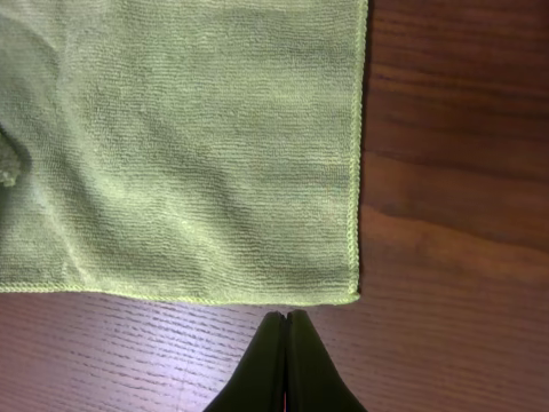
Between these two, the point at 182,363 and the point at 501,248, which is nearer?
the point at 501,248

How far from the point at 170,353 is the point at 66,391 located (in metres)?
0.07

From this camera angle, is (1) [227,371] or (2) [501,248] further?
(1) [227,371]

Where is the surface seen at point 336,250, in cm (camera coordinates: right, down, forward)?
(3.0, 2.1, 17.9)

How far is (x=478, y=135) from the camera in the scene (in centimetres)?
16.7

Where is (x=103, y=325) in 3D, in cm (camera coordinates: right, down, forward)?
(-9.3, 6.5, 20.4)

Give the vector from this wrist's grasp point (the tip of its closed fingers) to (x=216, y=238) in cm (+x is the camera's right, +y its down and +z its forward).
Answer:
(-3.1, -1.8, 9.1)

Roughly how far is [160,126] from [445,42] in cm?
14.3

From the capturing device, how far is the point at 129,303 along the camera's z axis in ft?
0.66

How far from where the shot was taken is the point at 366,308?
0.592ft

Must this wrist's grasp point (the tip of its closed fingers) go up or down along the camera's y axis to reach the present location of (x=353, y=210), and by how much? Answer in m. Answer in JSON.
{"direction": "up", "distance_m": 0.033}

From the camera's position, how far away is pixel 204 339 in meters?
0.20

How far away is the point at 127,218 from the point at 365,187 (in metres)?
0.12

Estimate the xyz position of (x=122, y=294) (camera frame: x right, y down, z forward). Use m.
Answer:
(-0.080, 0.047, 0.197)

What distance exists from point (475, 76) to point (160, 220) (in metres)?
0.17

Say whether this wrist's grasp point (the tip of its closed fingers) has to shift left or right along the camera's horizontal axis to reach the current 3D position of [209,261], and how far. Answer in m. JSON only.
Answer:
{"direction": "left", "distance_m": 0.034}

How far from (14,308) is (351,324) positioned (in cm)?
18.8

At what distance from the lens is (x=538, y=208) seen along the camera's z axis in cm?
16.5

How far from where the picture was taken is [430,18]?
168 mm

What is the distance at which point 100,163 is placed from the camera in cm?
19.5

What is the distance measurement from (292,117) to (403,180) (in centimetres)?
6.1

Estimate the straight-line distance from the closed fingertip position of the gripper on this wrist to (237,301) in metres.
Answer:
0.10

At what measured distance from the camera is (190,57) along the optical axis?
7.34 inches

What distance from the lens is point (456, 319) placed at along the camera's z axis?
0.570 feet

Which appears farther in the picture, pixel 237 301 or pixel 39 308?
pixel 39 308
